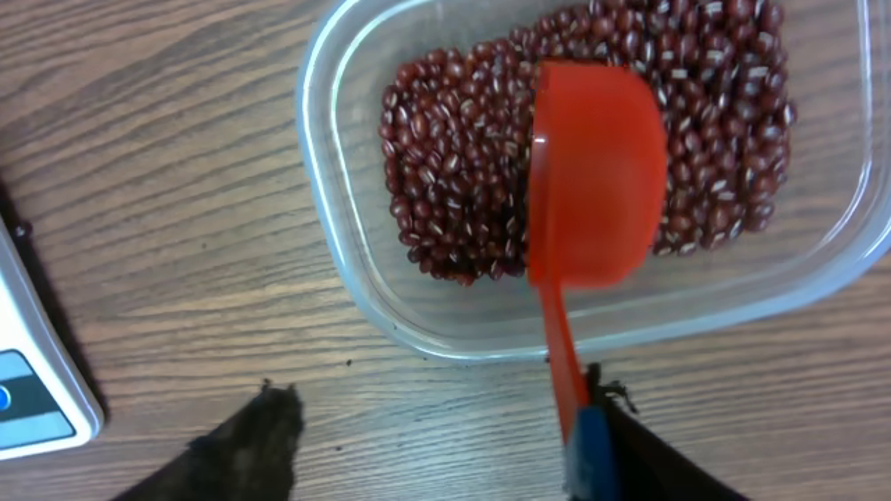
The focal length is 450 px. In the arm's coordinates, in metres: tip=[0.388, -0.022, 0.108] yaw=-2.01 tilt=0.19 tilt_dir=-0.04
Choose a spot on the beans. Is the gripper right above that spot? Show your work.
Beans: at (446, 167)
Going straight down, the gripper lands at: (452, 329)
Error right in the picture ≈ -0.005 m
Error up in the picture ≈ 0.044 m
Picture right, in the arm's axes = (cos(yaw), sin(yaw)) = (cos(-2.01), sin(-2.01)) = (-0.425, -0.905)
Picture up, in the arm's axes = (-sin(yaw), cos(yaw)) = (0.905, -0.425)
Move = error right * picture right + error up * picture up = -0.005 * (-0.425, -0.905) + 0.044 * (0.905, -0.425) = (0.042, -0.014) m
New position = tip + move = (0.388, -0.022) + (0.042, -0.014) = (0.430, -0.036) m
Distance to move = sqrt(0.042^2 + (-0.014)^2) = 0.044 m
Lined up (within 0.02 m)? 0.044 >= 0.02, so no
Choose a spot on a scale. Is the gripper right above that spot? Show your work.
Scale: at (35, 390)
Going straight down, the gripper lands at: (452, 329)
Error right in the picture ≈ -0.211 m
Error up in the picture ≈ -0.069 m
Picture right, in the arm's axes = (cos(yaw), sin(yaw)) = (cos(-2.01), sin(-2.01)) = (-0.425, -0.905)
Picture up, in the arm's axes = (-sin(yaw), cos(yaw)) = (0.905, -0.425)
Move = error right * picture right + error up * picture up = -0.211 * (-0.425, -0.905) + (-0.069) * (0.905, -0.425) = (0.027, 0.220) m
New position = tip + move = (0.388, -0.022) + (0.027, 0.220) = (0.415, 0.198) m
Distance to move = sqrt(0.027^2 + 0.220^2) = 0.222 m
Lined up (within 0.02 m)? 0.222 >= 0.02, so no
